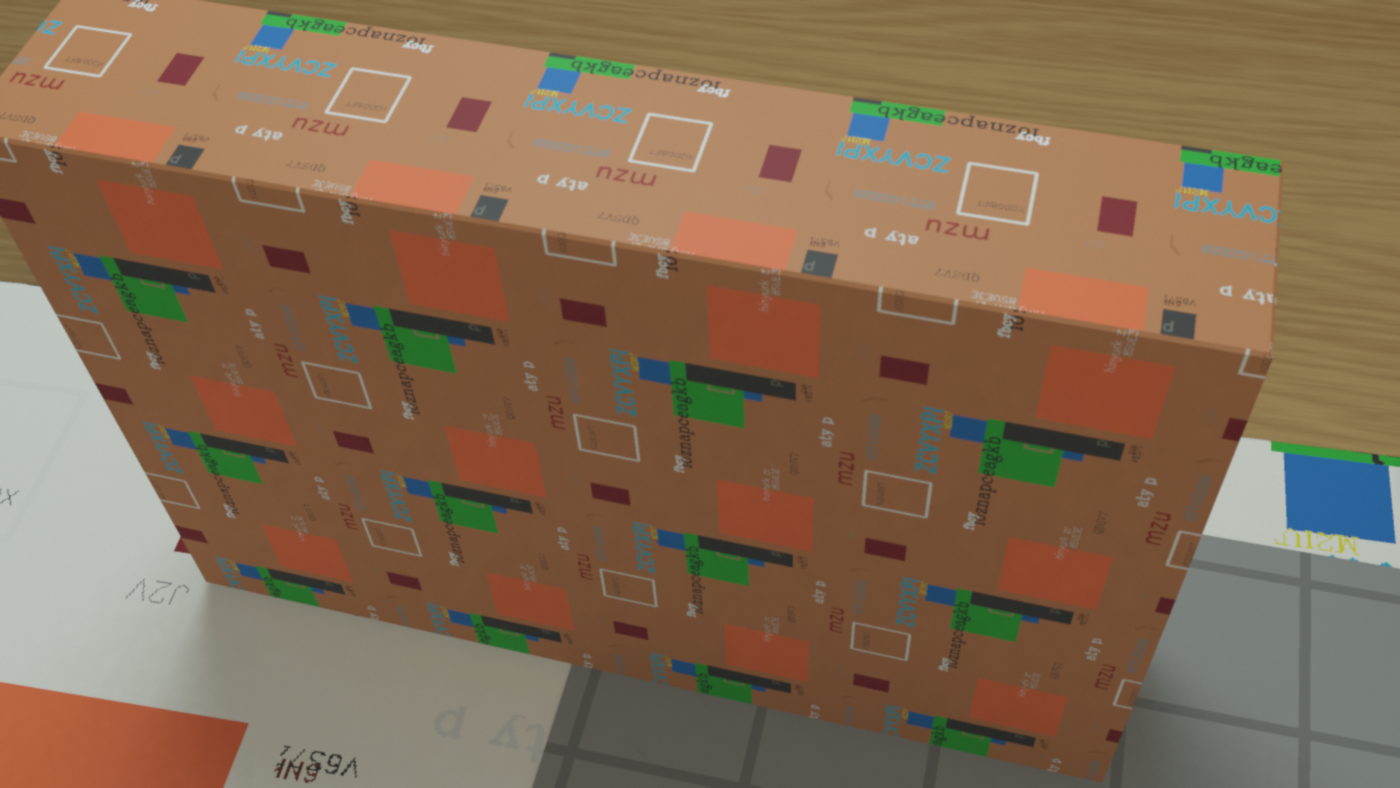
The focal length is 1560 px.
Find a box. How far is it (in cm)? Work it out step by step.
Location: (654, 358)
Edge pixels: (50, 303), (1225, 476)
Span in pixels = √((1225 - 50)² + (476 - 303)²) = 1188 px
True span ≈ 28.6 cm
Depth = focal length × true span / span in pixels = 1560 × 28.6 / 1188 = 37.6 cm
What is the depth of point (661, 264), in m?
0.321
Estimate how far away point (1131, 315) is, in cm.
30.3
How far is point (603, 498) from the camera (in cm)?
40.0
